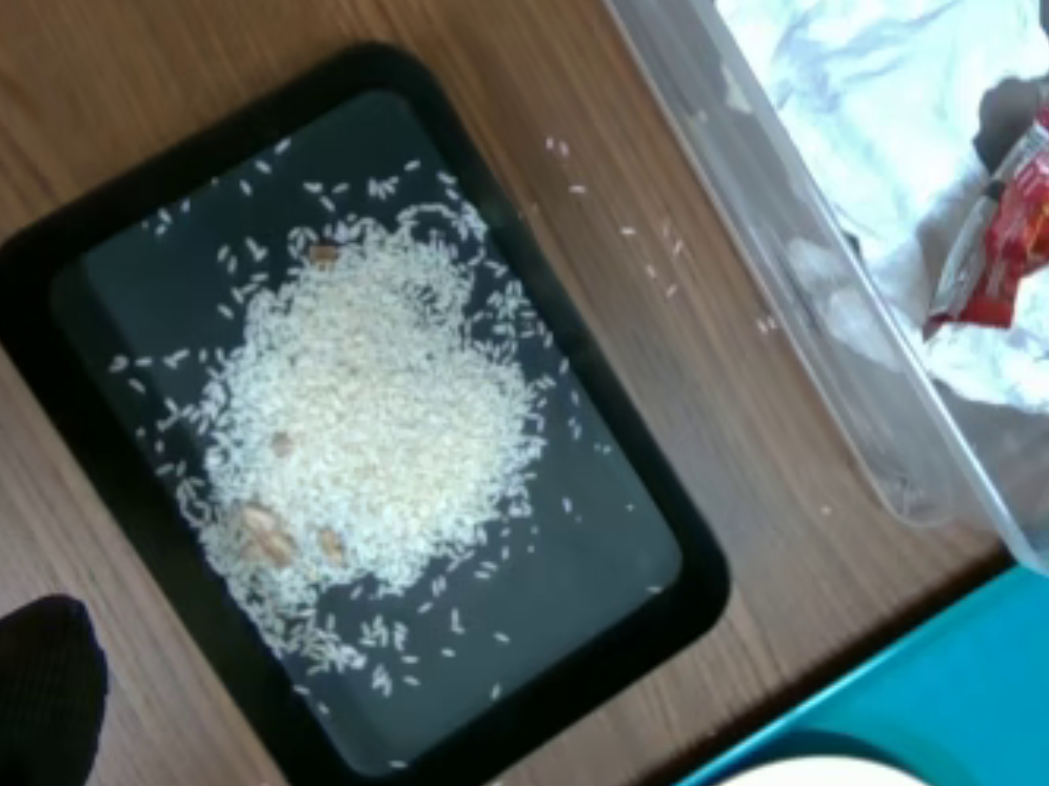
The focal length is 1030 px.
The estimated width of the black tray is 20.0 centimetres.
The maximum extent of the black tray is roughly 29.0 centimetres.
